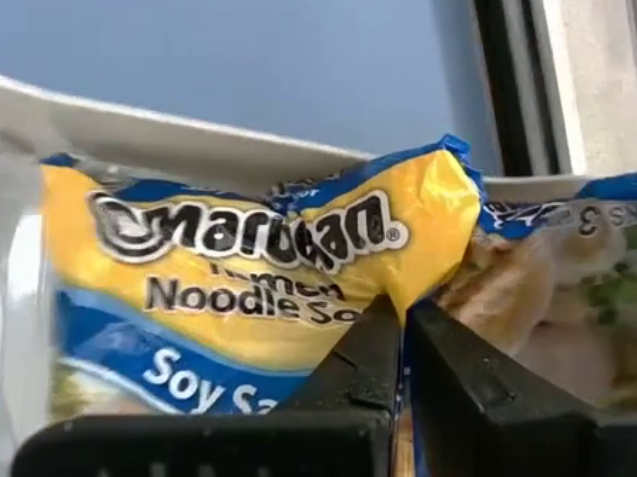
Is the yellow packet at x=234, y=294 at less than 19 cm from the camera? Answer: yes
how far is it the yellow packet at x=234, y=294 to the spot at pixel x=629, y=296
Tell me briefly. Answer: roughly 9.1 cm
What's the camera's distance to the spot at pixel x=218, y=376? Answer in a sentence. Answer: The depth is 10.8 cm.
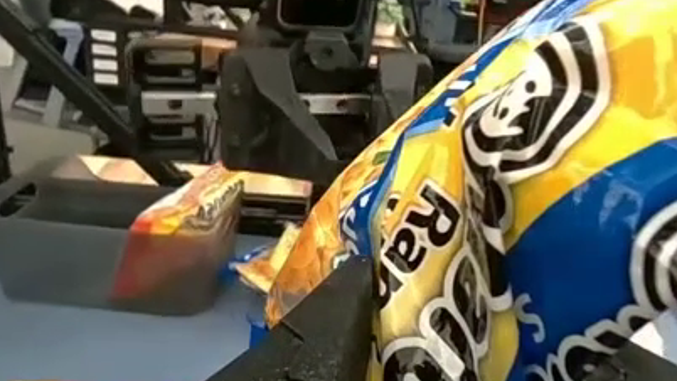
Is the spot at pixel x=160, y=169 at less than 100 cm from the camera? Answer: yes
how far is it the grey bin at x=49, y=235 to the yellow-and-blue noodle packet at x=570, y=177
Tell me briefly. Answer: roughly 46.2 cm
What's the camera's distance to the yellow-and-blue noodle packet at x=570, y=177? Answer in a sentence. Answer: The depth is 7.1 cm.
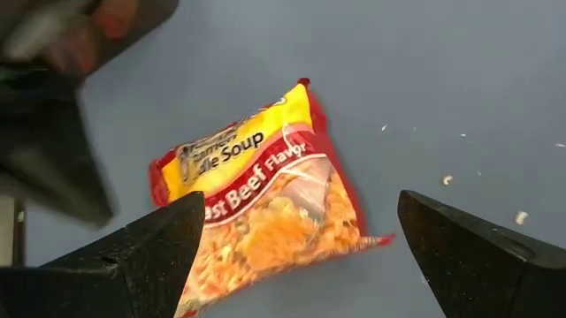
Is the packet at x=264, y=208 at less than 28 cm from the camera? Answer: yes
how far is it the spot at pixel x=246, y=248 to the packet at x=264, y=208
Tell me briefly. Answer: roughly 2.4 cm
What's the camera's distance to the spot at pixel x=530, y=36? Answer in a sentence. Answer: The depth is 15.4 cm.
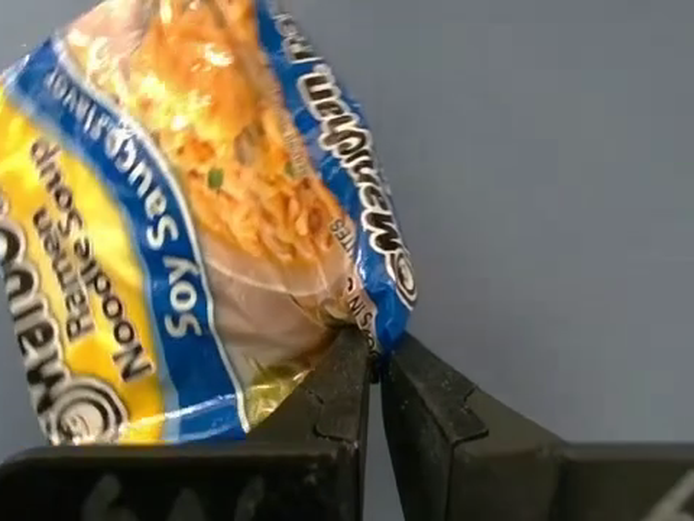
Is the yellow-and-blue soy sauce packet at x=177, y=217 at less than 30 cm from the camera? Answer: yes
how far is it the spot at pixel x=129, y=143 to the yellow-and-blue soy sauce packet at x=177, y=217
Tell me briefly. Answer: roughly 2.2 cm
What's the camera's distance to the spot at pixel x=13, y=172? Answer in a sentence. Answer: The depth is 11.5 cm.
